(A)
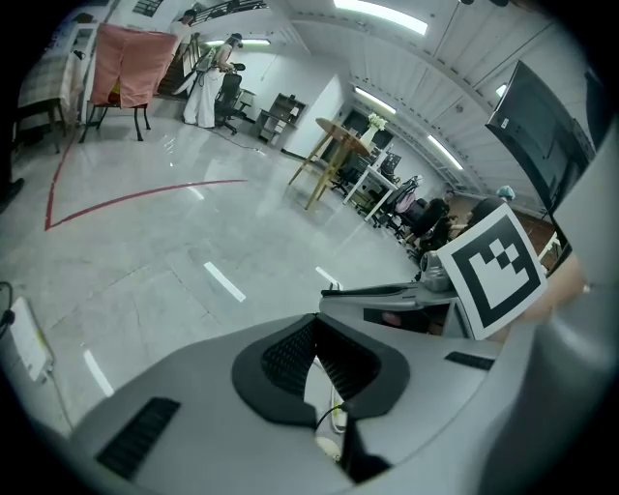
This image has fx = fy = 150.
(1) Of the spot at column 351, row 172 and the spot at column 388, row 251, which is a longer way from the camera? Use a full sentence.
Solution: Given the spot at column 351, row 172 and the spot at column 388, row 251, the farther one from the lens is the spot at column 351, row 172.
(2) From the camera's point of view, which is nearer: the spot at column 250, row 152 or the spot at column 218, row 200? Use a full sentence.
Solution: Between the spot at column 218, row 200 and the spot at column 250, row 152, the nearer to the camera turns out to be the spot at column 218, row 200.
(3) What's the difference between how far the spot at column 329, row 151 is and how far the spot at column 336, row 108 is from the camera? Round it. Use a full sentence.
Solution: The extra depth of the spot at column 329, row 151 over the spot at column 336, row 108 is 1.6 m.
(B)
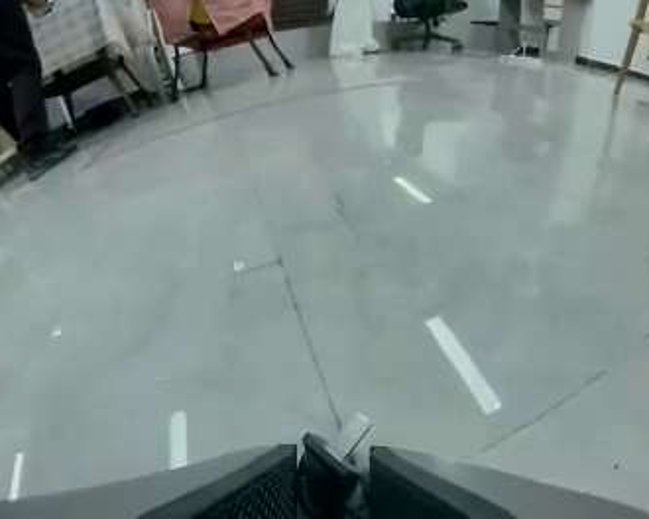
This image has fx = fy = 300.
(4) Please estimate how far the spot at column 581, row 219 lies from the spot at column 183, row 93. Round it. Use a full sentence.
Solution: The direct distance between the spot at column 581, row 219 and the spot at column 183, row 93 works out to 2.3 m.
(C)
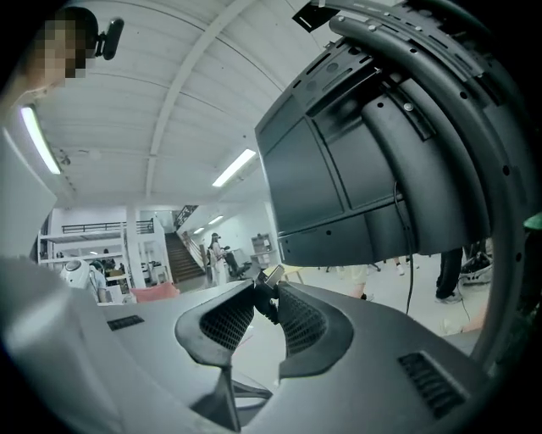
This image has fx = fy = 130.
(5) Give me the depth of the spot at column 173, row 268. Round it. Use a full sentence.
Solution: From the look of it, the spot at column 173, row 268 is 4.0 m from the camera.
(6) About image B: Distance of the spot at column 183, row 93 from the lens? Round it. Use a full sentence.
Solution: The distance between the lens and the spot at column 183, row 93 is 1.9 m.
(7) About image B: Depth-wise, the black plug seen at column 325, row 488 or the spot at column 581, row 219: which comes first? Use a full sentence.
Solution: Weighing the black plug seen at column 325, row 488 against the spot at column 581, row 219 for camera distance, the nearer is the black plug seen at column 325, row 488.
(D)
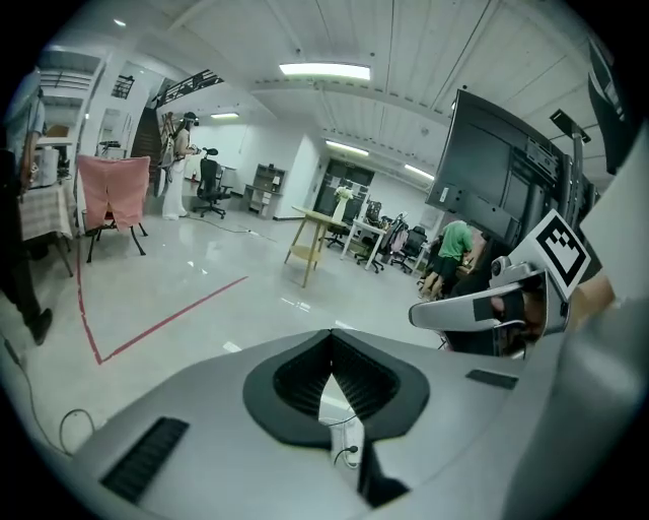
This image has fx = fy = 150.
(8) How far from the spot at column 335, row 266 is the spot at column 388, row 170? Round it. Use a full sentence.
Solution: Going straight from the spot at column 388, row 170 to the spot at column 335, row 266 covers 3.9 m.
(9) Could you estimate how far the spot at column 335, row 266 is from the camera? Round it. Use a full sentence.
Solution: Measured from the camera, the spot at column 335, row 266 is 2.3 m away.
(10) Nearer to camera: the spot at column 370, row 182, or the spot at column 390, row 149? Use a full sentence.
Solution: Measured from the camera, the closer of the spot at column 370, row 182 and the spot at column 390, row 149 is the spot at column 390, row 149.
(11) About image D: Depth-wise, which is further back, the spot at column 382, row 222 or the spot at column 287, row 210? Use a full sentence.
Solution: Looking at the spot at column 382, row 222 and the spot at column 287, row 210, the one further back is the spot at column 287, row 210.
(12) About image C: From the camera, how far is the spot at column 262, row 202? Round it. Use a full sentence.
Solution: The distance between the lens and the spot at column 262, row 202 is 4.4 m.
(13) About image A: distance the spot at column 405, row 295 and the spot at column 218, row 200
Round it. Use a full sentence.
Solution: The straight-line distance between the spot at column 405, row 295 and the spot at column 218, row 200 is 0.9 m.
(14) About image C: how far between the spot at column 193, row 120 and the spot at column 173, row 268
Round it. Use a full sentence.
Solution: Between the spot at column 193, row 120 and the spot at column 173, row 268, the distance is 4.9 m.
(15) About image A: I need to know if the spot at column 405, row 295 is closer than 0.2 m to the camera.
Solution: Yes
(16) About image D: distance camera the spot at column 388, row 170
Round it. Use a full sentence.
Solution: The spot at column 388, row 170 has a depth from the camera of 4.3 m.
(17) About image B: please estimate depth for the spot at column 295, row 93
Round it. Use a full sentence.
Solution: The picture puts the spot at column 295, row 93 at a depth of 0.8 m.
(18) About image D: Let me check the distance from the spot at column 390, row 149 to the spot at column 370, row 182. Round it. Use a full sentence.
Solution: Measured in 3D, the distance from the spot at column 390, row 149 to the spot at column 370, row 182 is 1.1 m.
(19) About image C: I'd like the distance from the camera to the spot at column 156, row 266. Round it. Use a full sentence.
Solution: The distance from the camera to the spot at column 156, row 266 is 3.6 m.
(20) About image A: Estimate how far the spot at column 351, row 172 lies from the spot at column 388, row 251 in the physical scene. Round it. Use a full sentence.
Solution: A straight line from the spot at column 388, row 251 to the spot at column 351, row 172 would be 1.8 m long.
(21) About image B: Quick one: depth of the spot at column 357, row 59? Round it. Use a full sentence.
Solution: From where the picture was taken, the spot at column 357, row 59 is about 1.7 m away.
